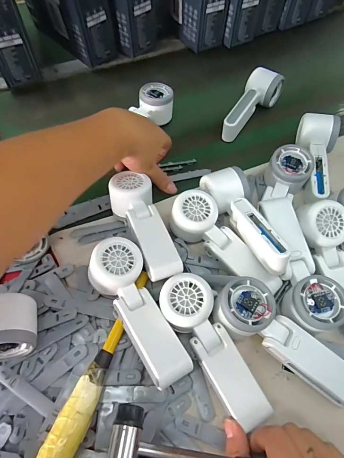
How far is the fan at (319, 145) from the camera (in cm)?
45.5
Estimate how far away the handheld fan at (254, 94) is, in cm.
53.3
